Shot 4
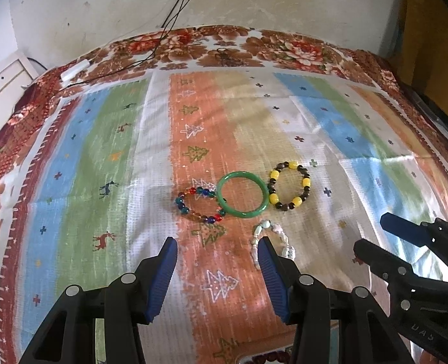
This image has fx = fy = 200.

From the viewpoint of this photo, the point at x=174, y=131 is thirty-five centimetres away.
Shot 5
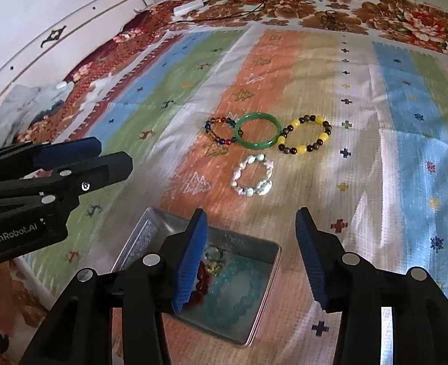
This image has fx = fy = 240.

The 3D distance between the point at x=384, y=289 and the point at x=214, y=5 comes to one hundred seven centimetres.
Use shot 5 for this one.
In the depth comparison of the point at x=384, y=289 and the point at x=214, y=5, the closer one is the point at x=384, y=289.
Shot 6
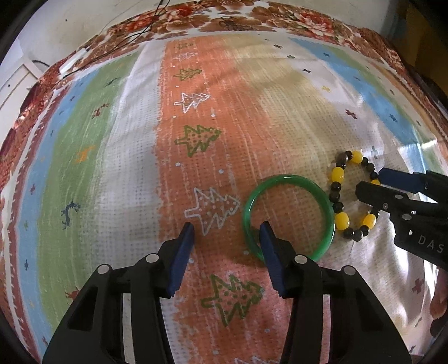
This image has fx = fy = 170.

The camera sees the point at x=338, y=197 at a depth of twelve centimetres.
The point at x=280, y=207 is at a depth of thirteen centimetres.
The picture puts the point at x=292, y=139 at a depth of fifteen centimetres.
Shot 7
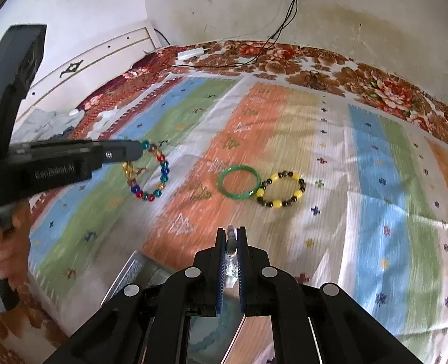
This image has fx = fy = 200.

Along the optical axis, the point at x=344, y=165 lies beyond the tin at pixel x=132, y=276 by fifteen centimetres.
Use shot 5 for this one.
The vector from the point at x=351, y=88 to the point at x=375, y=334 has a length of forty-four centimetres.
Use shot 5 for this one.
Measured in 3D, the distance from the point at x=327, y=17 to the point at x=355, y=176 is sixty-four centimetres.
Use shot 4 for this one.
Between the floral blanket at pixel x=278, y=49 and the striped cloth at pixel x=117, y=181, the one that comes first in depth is the striped cloth.
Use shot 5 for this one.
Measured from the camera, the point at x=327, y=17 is fifty-eight centimetres away.
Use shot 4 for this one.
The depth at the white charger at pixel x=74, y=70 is fifty-six centimetres.
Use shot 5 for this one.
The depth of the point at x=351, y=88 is thirty-seven centimetres.
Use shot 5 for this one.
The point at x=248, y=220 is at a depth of twenty-seven centimetres.
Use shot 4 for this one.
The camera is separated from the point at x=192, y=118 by thirty-eight centimetres.
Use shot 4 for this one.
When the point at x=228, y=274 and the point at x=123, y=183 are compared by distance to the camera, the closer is the point at x=228, y=274.
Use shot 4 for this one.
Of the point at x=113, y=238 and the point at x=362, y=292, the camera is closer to the point at x=362, y=292.
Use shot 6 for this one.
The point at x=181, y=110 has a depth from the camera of seventeen centimetres.
